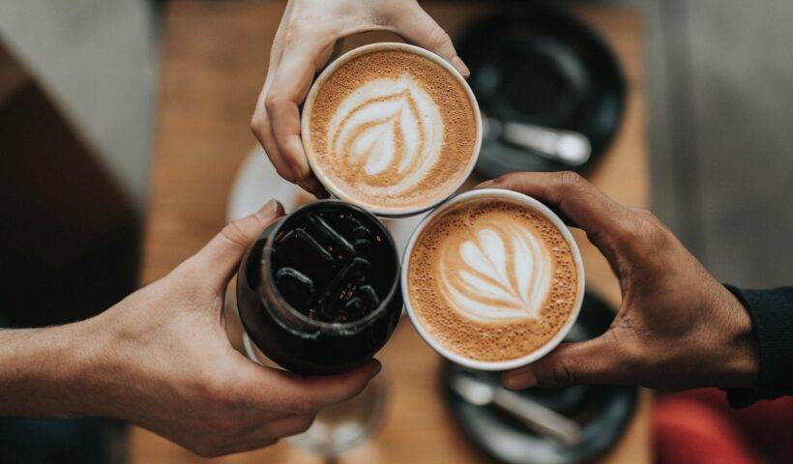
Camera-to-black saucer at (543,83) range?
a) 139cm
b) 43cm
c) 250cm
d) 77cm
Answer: d
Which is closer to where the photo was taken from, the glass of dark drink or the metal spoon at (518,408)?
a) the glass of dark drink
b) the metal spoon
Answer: a
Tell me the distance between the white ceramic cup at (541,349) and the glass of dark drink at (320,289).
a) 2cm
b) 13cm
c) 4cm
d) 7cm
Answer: b
